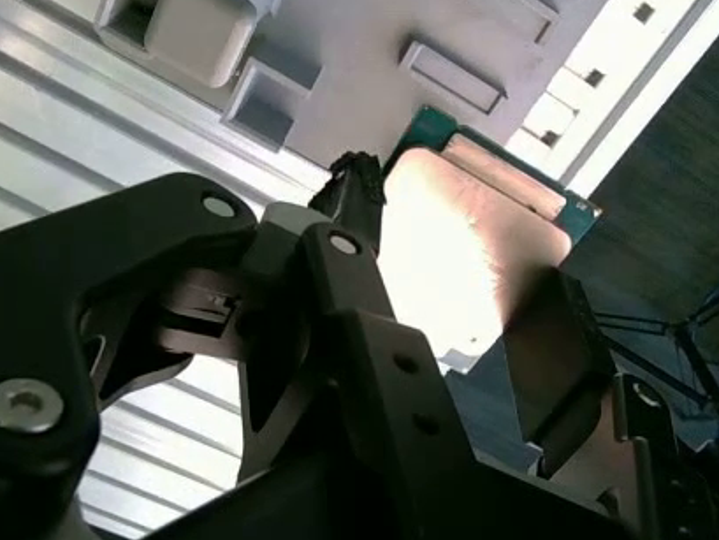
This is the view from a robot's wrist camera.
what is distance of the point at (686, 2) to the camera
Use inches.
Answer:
It's roughly 13.7 in from the lens.
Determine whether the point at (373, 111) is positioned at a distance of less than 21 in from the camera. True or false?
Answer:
true
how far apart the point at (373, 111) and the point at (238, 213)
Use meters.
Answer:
Straight line: 0.284 m.
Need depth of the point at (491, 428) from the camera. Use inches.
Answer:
About 62.9 in from the camera.
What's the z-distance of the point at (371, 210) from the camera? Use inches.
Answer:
About 5.2 in.
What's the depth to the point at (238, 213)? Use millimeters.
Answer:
Looks like 112 mm.
